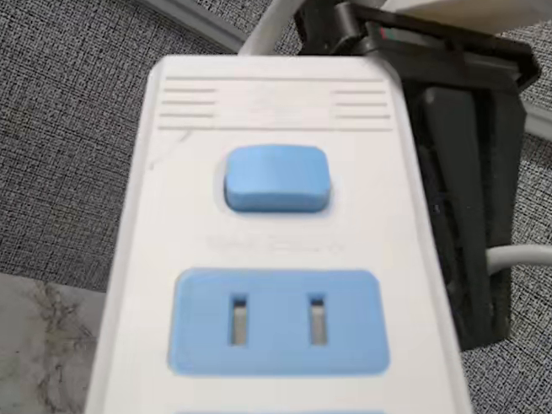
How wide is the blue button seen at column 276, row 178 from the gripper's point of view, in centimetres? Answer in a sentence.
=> It measures about 1.3 cm.
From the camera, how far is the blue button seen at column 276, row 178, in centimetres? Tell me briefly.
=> About 10.8 cm.
